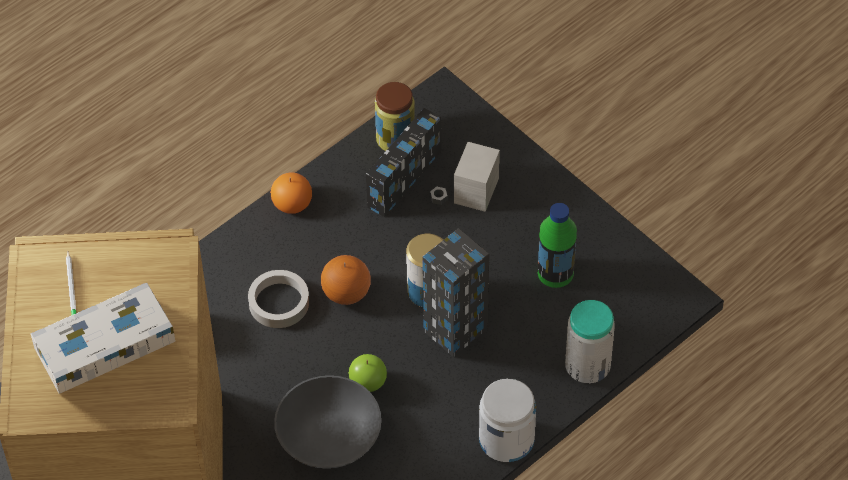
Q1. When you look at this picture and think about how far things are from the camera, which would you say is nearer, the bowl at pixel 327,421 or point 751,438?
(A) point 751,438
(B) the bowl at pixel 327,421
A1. B

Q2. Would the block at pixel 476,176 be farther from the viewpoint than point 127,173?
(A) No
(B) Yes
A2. A

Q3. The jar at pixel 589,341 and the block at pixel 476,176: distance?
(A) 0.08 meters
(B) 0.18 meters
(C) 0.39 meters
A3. C

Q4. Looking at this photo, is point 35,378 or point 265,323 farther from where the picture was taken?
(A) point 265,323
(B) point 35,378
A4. A

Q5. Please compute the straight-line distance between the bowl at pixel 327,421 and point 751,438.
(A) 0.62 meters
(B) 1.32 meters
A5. B

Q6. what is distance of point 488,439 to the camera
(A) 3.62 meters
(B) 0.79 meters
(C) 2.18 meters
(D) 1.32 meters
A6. A

